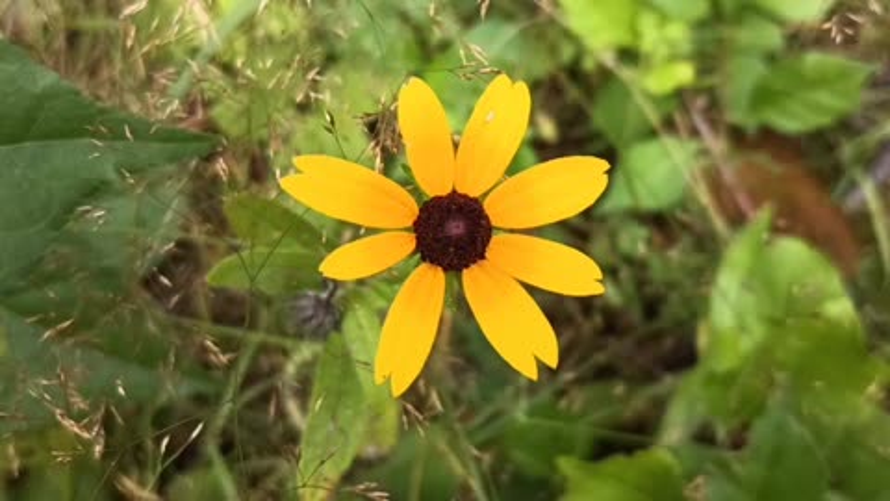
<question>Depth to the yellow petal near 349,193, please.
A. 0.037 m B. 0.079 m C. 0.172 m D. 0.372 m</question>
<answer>D</answer>
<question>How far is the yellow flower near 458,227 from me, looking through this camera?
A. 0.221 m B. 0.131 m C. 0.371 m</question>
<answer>C</answer>
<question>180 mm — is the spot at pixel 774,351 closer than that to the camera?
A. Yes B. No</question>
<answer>B</answer>
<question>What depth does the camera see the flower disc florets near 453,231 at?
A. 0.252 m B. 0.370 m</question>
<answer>B</answer>
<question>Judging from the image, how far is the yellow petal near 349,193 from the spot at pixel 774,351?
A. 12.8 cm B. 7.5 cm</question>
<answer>A</answer>
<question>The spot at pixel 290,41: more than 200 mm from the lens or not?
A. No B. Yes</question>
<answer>B</answer>
